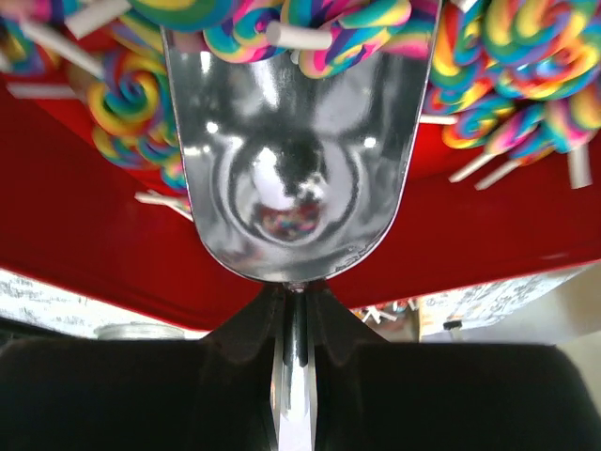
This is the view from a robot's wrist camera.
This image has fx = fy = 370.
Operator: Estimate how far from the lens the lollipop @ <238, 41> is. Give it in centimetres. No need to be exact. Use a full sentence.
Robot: The camera is separated from the lollipop @ <238, 41> by 9 cm.
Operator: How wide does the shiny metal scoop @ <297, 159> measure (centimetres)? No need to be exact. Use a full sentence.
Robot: In reality, the shiny metal scoop @ <297, 159> is 6 cm wide.
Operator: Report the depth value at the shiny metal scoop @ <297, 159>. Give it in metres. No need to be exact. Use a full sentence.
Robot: From the lens, the shiny metal scoop @ <297, 159> is about 0.11 m away.
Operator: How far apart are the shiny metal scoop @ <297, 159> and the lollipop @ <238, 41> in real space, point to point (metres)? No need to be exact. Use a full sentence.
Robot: Between the shiny metal scoop @ <297, 159> and the lollipop @ <238, 41>, the distance is 0.03 m.
